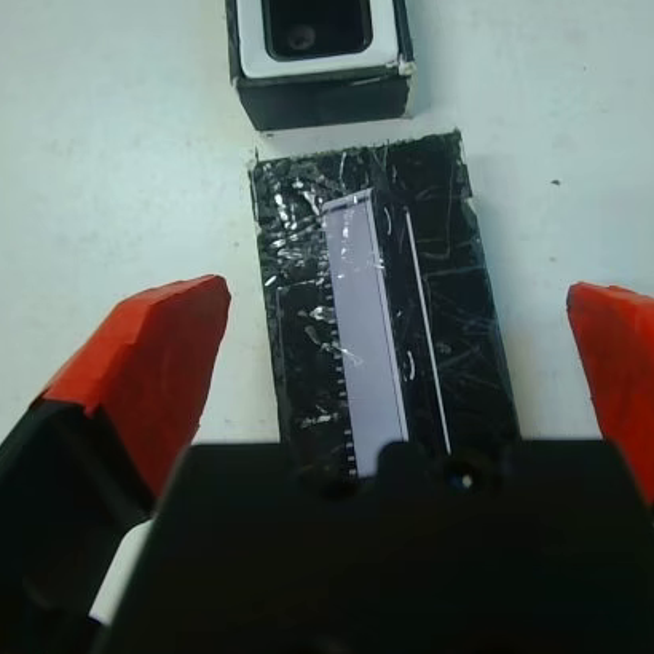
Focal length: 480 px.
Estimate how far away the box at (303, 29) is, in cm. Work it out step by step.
Real size: about 4.9 cm
Edges: (229, 34), (407, 23)
Size in the image = sqrt((407 - 229)^2 + (34 - 23)^2) = 178 px
Distance from the camera = focal length * real size / size in the image = 480 * 4.9 / 178 = 13.2 cm
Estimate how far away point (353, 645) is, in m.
0.041
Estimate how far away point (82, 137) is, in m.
0.152
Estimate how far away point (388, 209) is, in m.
0.121
